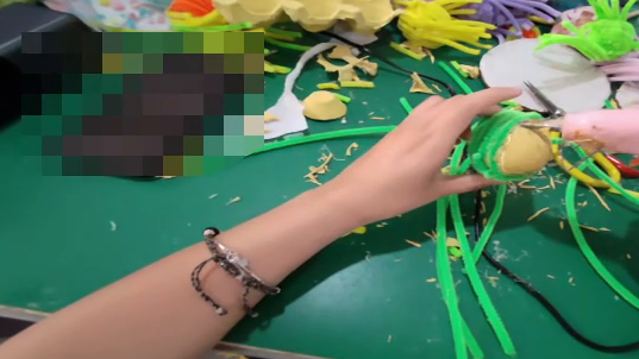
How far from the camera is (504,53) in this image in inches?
14.78

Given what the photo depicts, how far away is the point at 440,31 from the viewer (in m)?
0.38

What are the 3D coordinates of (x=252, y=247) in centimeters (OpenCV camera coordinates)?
(-3.2, 4.7, 22.2)

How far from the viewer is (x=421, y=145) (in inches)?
8.20

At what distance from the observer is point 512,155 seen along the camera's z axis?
206 millimetres

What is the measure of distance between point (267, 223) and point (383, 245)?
0.264 ft

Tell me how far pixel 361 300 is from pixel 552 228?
6.06 inches

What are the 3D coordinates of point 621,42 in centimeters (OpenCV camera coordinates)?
(29.6, -18.5, 32.3)

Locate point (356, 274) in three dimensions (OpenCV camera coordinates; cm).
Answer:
(2.4, 8.2, 25.4)

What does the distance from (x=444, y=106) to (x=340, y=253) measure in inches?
5.68

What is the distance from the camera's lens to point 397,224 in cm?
27.4

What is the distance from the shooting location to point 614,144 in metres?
0.17

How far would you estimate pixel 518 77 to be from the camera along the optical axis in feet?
1.17

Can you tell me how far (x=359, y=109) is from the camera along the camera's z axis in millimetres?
355

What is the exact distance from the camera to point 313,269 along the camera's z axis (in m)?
0.26

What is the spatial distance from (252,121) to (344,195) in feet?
0.84
